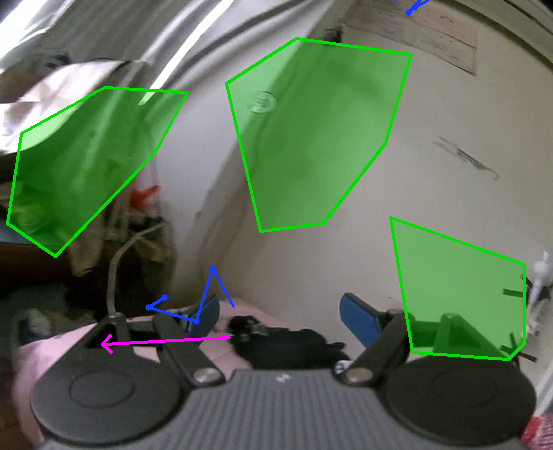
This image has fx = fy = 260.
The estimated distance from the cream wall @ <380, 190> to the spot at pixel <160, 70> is 38.5 in.
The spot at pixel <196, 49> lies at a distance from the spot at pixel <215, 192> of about 23.8 in.
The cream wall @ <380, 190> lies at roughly 28.9 in from the camera.
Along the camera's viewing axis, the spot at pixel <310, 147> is 31.9 in out.
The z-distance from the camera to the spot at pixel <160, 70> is 32.9 in.
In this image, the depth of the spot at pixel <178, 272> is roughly 29.3 in.
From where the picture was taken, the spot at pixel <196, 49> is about 30.3 in away.
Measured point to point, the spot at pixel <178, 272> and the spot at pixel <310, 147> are 22.5 in apart.
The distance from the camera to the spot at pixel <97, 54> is 32.0 in.
